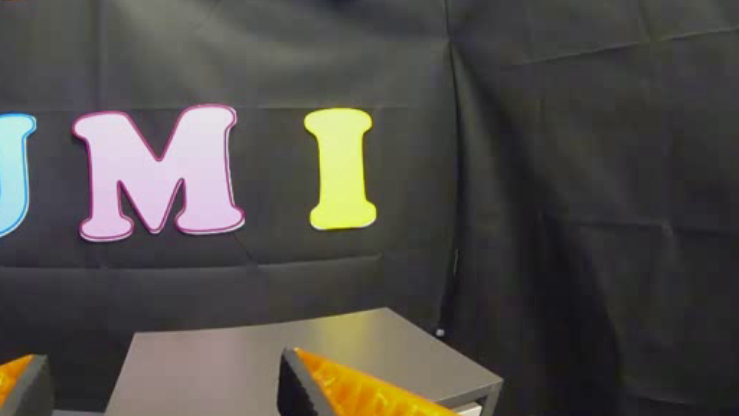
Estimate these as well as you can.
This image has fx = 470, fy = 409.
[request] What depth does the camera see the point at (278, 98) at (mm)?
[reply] ~1025 millimetres.
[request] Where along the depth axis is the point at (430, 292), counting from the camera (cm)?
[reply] ~119.7 centimetres.
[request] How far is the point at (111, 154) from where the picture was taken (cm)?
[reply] ~87.7 centimetres.
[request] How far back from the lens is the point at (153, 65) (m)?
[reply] ~0.908 metres.
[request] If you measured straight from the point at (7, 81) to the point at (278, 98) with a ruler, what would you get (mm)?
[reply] ~624 millimetres.
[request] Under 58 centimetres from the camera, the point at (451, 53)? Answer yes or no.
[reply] No.
